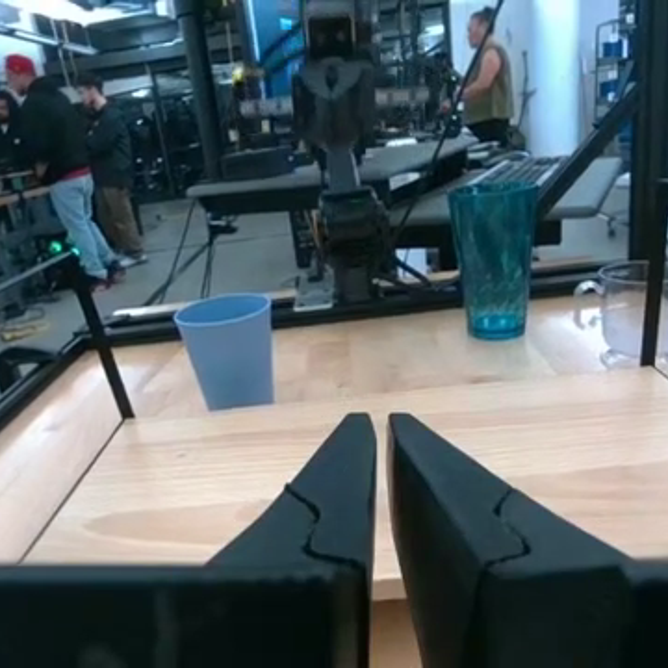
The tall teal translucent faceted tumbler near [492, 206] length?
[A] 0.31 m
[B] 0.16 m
B
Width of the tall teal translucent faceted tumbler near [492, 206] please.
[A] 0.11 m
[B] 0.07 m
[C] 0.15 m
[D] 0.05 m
B
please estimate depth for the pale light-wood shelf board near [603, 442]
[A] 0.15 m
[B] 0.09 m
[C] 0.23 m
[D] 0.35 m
D
